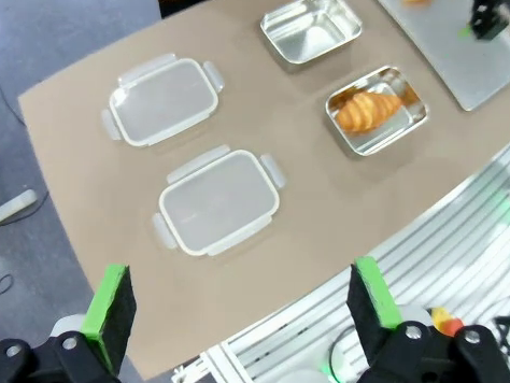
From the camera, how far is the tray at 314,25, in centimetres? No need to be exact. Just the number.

78

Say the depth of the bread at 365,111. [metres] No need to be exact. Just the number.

0.67

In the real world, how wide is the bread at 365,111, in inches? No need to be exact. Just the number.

3

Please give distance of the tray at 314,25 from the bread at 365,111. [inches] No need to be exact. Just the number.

9

